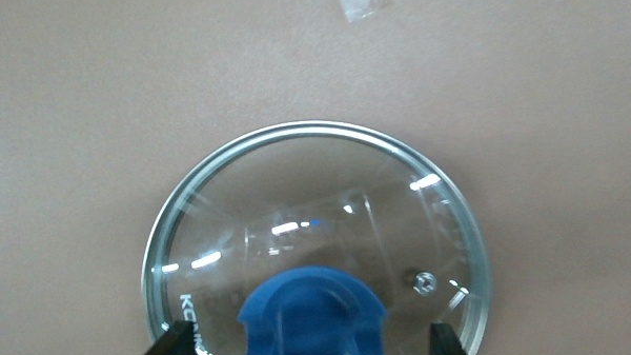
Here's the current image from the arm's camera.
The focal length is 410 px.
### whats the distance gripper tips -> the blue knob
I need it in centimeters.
approximately 0.4 centimetres

